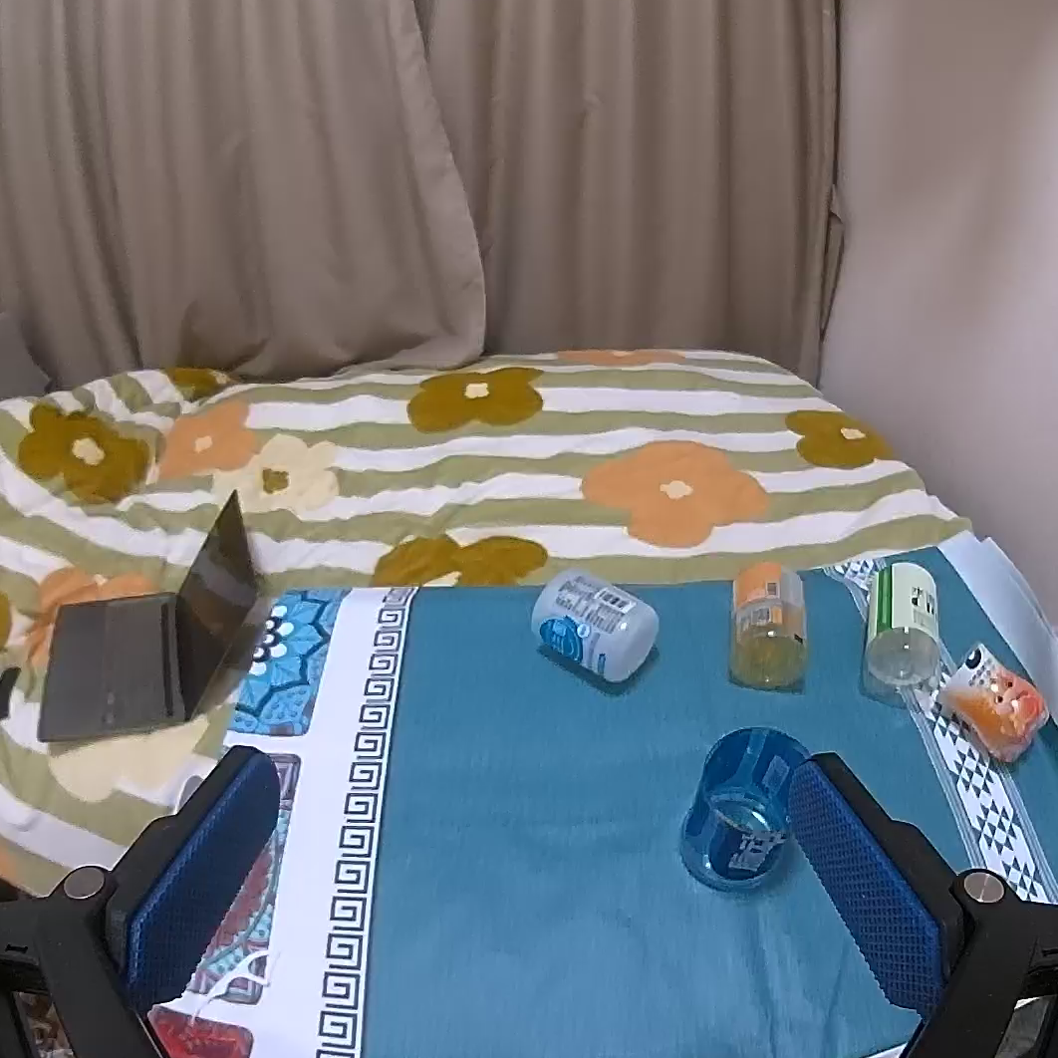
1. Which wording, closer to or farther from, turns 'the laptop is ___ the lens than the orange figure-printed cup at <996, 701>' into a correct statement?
Farther from.
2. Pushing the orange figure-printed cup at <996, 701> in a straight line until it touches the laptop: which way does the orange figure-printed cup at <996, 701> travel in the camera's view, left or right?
Left.
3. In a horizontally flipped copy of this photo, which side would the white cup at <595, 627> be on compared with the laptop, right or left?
Left.
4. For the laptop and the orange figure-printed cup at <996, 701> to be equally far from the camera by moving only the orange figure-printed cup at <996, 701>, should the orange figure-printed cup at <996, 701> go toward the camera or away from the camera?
Away from the camera.
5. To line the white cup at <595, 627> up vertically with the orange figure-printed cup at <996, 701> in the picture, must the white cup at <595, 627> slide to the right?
Yes.
